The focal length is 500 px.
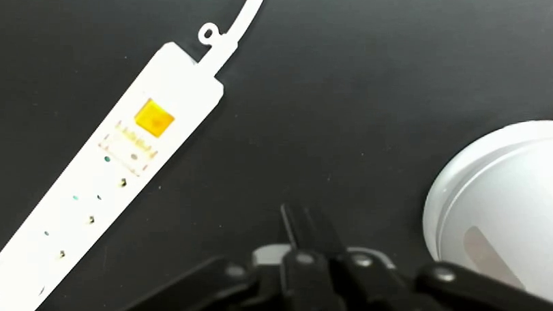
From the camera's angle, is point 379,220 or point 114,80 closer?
point 114,80

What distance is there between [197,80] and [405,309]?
243mm

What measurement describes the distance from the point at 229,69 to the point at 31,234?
20.1 cm

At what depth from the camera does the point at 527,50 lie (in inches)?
13.63

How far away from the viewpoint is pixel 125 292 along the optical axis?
0.407m

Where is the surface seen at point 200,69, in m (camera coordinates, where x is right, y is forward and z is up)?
(-0.050, 0.325, 0.056)

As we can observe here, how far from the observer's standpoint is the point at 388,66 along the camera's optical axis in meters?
0.348

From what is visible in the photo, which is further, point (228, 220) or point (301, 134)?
point (228, 220)

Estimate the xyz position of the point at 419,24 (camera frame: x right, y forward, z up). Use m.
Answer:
(0.090, 0.339, 0.083)

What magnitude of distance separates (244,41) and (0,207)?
0.780 ft

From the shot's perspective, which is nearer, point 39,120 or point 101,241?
point 39,120

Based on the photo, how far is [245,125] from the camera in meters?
0.360

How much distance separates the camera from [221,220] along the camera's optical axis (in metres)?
0.387

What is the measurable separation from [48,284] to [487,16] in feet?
1.227

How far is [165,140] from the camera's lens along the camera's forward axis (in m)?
0.327

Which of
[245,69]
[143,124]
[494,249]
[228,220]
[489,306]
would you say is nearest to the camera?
[489,306]

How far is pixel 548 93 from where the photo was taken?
356mm

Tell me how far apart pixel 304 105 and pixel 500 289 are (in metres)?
0.246

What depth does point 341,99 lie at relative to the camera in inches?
13.96

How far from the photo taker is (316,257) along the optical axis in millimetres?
130

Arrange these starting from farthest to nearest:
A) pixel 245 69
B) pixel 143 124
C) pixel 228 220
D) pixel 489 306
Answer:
pixel 228 220 > pixel 245 69 > pixel 143 124 > pixel 489 306

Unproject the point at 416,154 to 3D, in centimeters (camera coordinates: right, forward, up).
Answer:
(9.7, 36.9, 0.0)

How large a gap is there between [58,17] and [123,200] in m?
0.135
